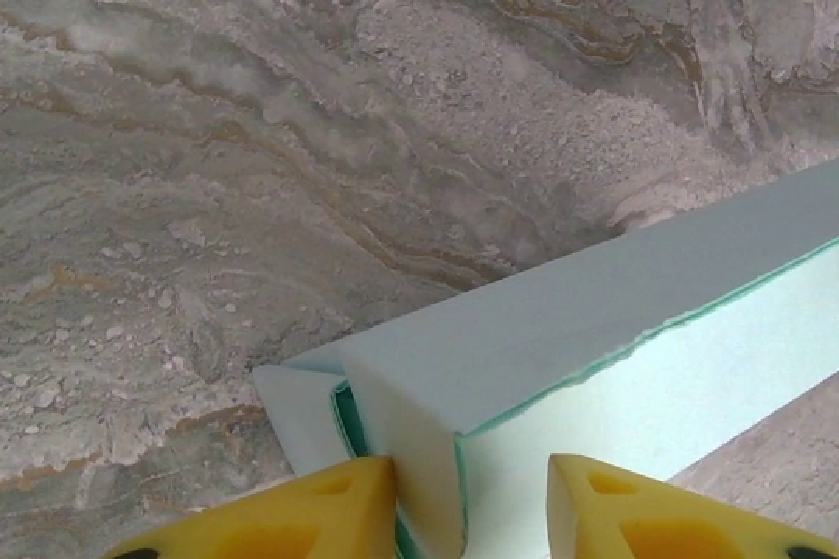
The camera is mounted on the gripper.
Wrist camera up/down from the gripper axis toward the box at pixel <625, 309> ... Up.
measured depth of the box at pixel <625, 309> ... 111mm.
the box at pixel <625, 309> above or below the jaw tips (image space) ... Above.
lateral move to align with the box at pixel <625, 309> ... 28mm to the right.
